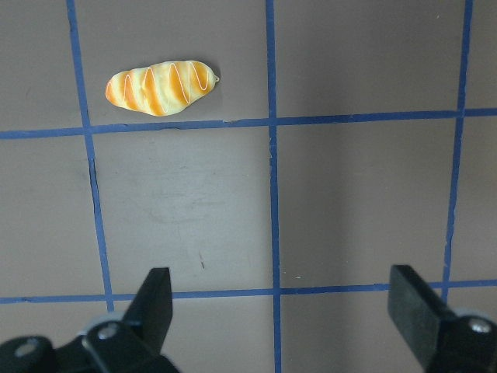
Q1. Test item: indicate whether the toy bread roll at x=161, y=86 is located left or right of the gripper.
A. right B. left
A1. B

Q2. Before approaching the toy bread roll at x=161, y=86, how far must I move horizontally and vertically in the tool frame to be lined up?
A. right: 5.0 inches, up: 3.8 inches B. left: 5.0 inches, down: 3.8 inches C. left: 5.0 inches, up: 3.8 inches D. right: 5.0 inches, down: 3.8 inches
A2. C

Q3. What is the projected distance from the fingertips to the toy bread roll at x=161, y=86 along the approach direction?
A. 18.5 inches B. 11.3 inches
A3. B

